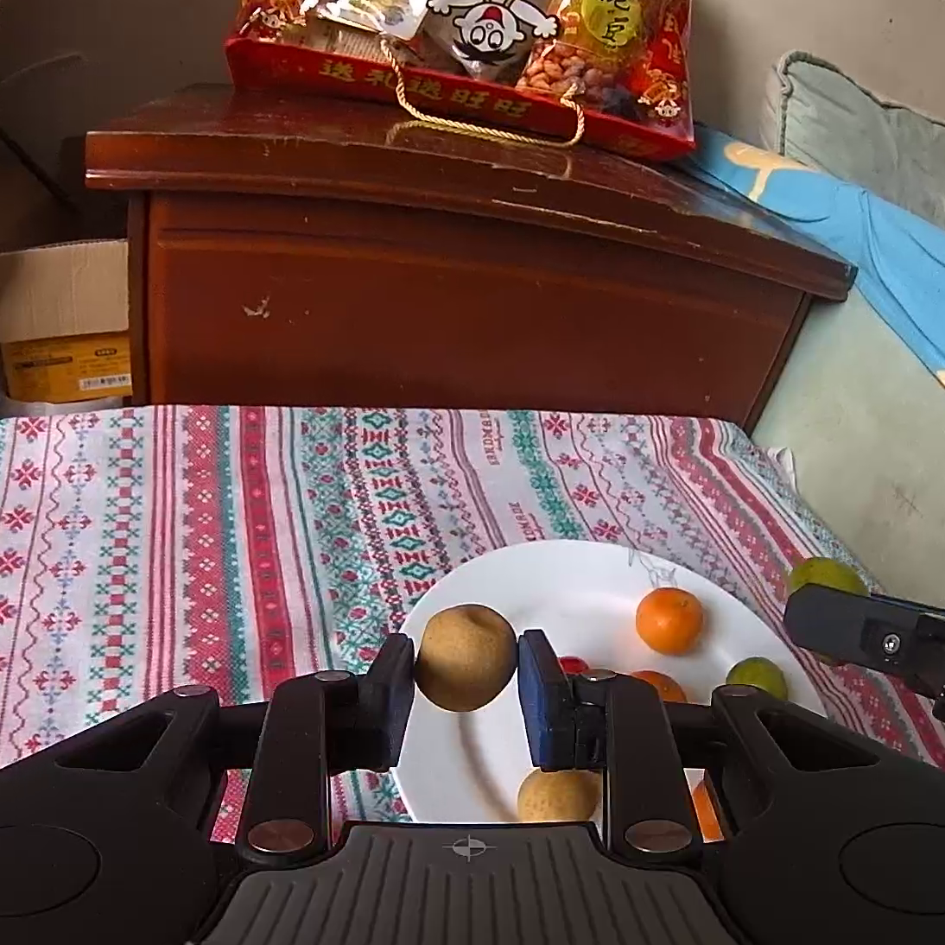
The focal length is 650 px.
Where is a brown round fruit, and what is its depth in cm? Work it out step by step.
Pixel: (467, 658)
Edge pixels: (454, 711), (479, 605)
Apparent size = √((479 - 454)² + (711 - 605)²) = 109 px
Real size ≈ 2.5 cm
Depth = focal length · real size / apparent size = 650 · 2.5 / 109 = 14.9 cm
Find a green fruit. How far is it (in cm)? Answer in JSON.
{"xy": [751, 666], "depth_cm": 25.8}
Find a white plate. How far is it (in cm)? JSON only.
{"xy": [462, 767], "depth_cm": 21.8}
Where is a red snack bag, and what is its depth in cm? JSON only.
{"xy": [535, 15], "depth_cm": 40.2}
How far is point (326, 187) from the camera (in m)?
0.279
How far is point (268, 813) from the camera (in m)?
0.063
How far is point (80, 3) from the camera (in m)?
0.432
